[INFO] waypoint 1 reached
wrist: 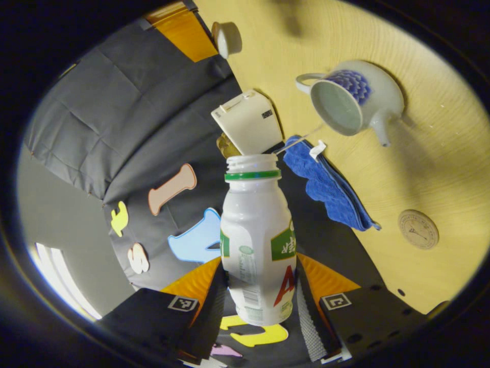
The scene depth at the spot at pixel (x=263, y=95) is 424mm.
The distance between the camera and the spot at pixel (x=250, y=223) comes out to 94mm.
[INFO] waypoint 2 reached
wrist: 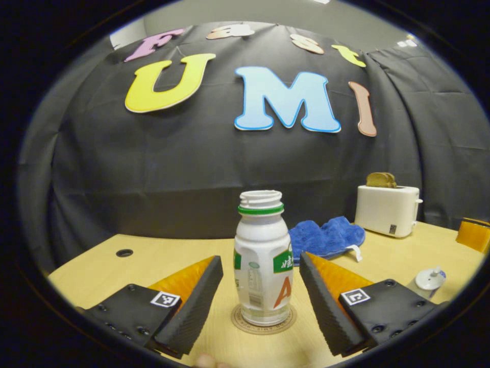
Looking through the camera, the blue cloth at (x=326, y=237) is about 369mm away.
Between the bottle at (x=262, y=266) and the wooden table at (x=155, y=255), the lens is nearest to the bottle.
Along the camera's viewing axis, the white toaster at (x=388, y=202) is 342mm out.
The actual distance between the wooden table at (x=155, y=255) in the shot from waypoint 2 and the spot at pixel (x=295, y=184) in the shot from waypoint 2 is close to 484mm.
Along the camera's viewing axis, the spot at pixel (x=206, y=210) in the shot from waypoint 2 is 461mm out.
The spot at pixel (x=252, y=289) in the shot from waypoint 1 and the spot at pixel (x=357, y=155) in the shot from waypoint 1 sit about 292mm from each other.
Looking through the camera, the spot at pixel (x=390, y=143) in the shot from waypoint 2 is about 496mm away.
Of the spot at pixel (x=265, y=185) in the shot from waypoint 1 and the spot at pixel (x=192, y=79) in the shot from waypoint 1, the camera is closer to the spot at pixel (x=265, y=185) in the shot from waypoint 1.
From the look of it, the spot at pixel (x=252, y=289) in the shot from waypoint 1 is 95mm from the camera.
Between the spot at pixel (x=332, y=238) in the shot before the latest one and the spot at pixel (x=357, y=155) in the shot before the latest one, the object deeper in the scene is the spot at pixel (x=332, y=238) in the shot before the latest one.
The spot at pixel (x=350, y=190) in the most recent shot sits 485mm from the camera.
